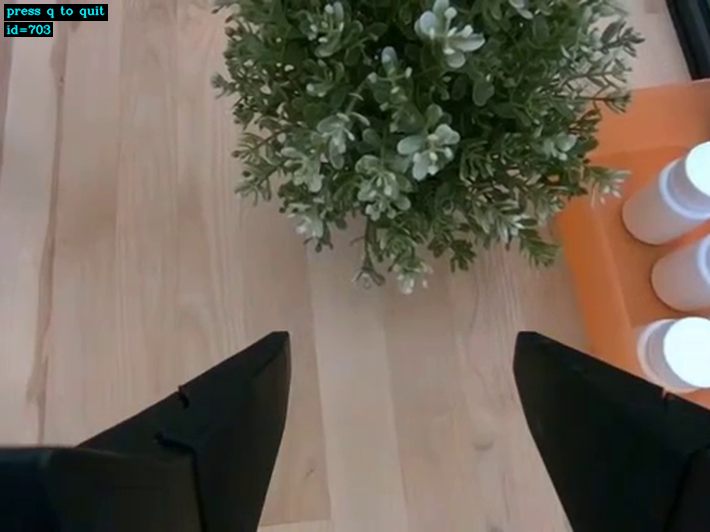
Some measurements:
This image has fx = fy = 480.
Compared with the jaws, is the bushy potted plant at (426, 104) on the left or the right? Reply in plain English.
From the hand's current position, the bushy potted plant at (426, 104) is to the right.
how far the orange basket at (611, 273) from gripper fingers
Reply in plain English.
Straight-line range from the fingertips to the orange basket at (611, 273): 204 millimeters.
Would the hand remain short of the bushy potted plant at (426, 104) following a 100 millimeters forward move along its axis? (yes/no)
No
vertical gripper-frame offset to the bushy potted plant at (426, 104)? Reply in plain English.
In the gripper's frame, the bushy potted plant at (426, 104)'s up/down displacement from the approach line is 50 millimeters up.
